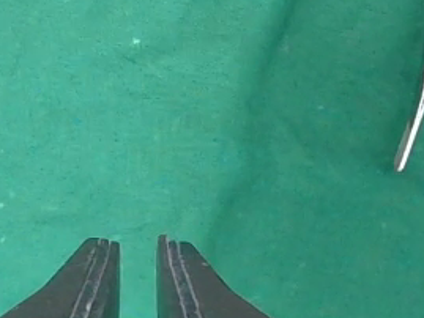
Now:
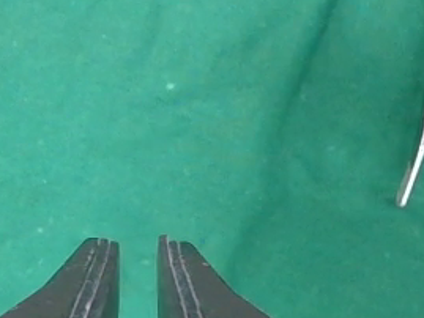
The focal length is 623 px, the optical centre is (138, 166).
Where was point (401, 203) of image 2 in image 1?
[399, 168]
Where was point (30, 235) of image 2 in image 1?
out of view
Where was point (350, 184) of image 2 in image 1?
[341, 148]
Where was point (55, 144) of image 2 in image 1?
[11, 109]
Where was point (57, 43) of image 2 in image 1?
out of view
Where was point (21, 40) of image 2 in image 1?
out of view
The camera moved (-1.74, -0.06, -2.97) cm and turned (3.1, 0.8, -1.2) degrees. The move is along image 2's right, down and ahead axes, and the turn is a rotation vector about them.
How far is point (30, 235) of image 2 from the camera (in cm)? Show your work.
Same point in image 1: out of view, so can't triangulate
Depth ≈ 29.9 cm
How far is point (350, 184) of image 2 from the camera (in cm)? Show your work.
Same point in image 1: (341, 148)
Lens distortion: small
With the camera's turn undone = (341, 148) rotated by (-3.1, -0.8, 1.2) degrees = (331, 186)
Shift in x = 331 − 350 = -19 px
Pixels from centre = 331 − 138 = 193 px
Depth = (focal length × move right − pixels from centre × move ahead) / shift = (623 × (-1.74) − 193 × (-2.97)) / (-19) = (-1084.02 − (-573.21)) / (-19) = -510.81 / (-19) = 26.9 cm
